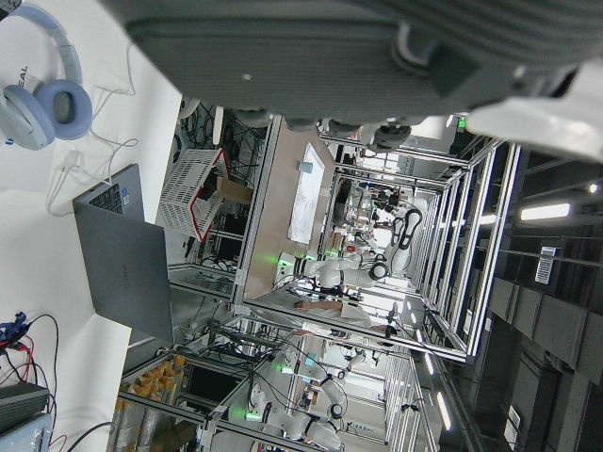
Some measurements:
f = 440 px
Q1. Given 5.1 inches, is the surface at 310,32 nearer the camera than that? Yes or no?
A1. yes

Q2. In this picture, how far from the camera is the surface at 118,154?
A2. ~37.3 inches

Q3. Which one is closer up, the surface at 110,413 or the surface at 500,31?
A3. the surface at 500,31

